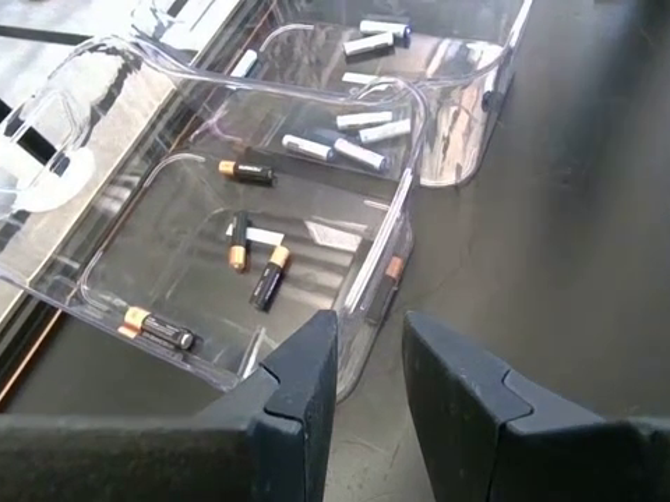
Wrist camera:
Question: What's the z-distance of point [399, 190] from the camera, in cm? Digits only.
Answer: 19.8

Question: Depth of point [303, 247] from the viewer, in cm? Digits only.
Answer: 31.6

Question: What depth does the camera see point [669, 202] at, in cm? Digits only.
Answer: 27.7

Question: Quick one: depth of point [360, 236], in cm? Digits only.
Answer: 31.1

